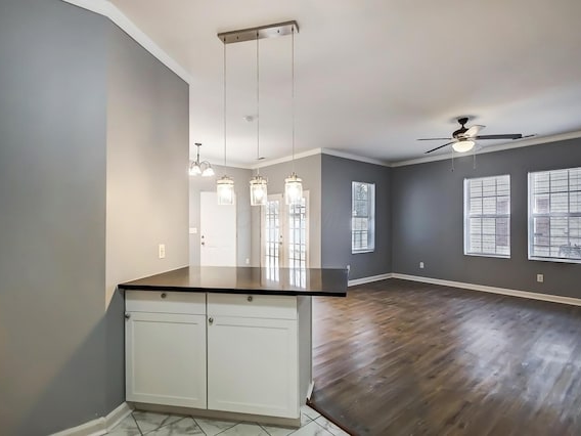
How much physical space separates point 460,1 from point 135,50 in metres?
2.25

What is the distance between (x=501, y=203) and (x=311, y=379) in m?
5.12

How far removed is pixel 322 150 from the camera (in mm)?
5905

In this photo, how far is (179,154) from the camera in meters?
2.83

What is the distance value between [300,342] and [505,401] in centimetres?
163

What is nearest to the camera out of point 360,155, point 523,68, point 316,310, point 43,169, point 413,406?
point 43,169

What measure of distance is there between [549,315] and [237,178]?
628cm

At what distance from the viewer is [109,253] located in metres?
2.02

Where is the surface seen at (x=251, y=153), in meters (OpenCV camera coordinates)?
(-0.79, -1.32, 6.31)

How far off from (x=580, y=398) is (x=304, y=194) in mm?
4804

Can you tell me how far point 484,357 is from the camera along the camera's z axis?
2.98 meters

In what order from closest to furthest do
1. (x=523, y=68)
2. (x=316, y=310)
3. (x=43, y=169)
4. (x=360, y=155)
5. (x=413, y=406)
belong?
(x=43, y=169)
(x=413, y=406)
(x=523, y=68)
(x=316, y=310)
(x=360, y=155)

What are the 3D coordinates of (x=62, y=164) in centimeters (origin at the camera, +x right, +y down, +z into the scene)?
(-134, -32, 186)

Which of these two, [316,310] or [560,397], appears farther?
[316,310]

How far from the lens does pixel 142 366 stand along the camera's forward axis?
2104 millimetres

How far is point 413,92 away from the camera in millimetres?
3327

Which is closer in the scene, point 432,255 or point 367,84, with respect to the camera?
point 367,84

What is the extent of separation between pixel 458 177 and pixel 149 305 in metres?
6.13

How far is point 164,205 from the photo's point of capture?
2.59 m

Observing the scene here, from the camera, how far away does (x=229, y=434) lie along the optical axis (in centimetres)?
190

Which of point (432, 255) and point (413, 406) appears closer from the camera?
point (413, 406)

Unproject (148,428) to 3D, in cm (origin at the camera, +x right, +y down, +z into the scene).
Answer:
(-89, 133, 198)

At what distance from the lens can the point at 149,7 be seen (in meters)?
2.04
